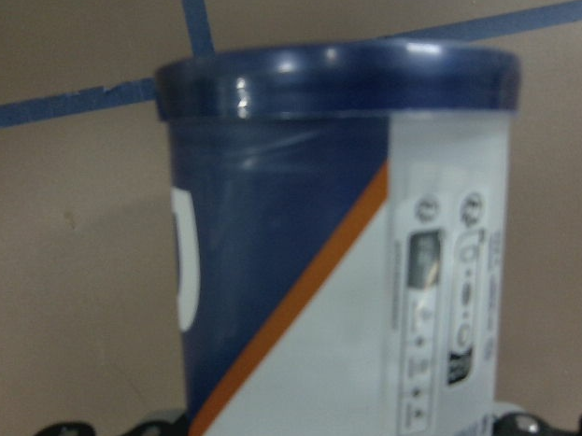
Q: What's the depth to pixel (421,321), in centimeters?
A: About 14 centimeters.
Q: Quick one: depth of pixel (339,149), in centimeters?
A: About 12 centimeters from the camera.
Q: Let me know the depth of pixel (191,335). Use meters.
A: Depth: 0.17 meters.
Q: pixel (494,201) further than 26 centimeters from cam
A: No
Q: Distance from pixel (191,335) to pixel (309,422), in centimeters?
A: Somewhere around 6 centimeters.
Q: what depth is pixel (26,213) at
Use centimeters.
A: The camera is 19 centimeters from pixel (26,213).
